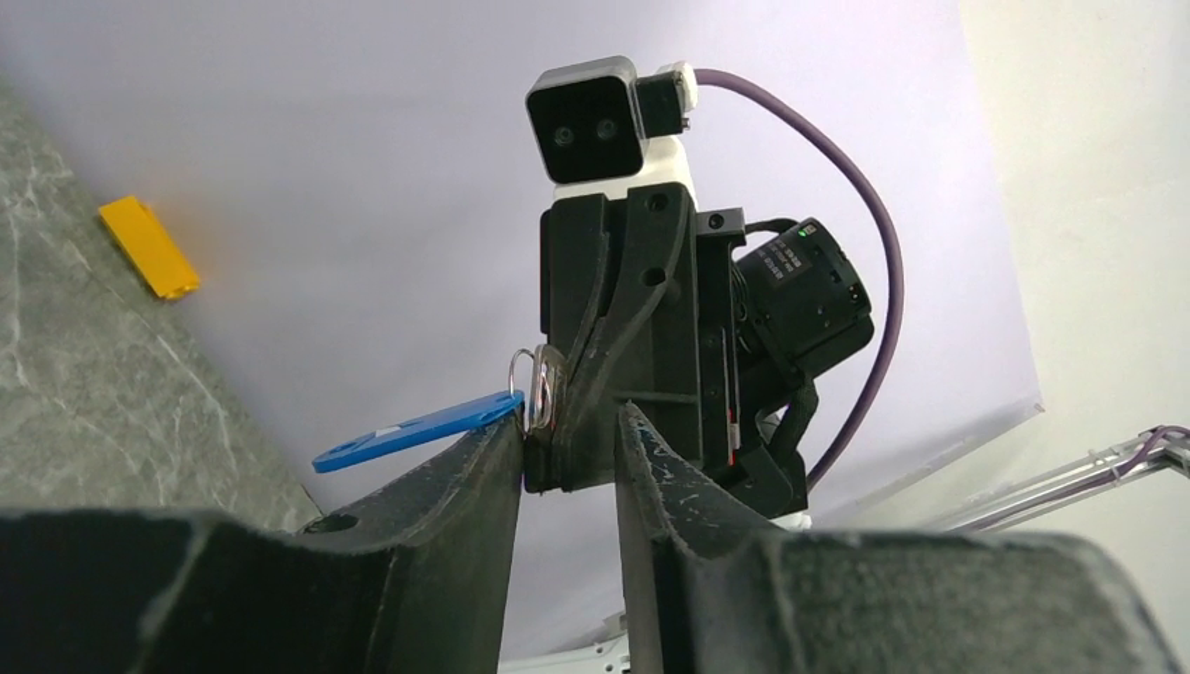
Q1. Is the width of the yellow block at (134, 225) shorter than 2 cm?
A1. No

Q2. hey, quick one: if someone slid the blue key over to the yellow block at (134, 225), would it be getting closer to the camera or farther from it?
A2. farther

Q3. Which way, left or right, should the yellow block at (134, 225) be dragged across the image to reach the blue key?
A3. right

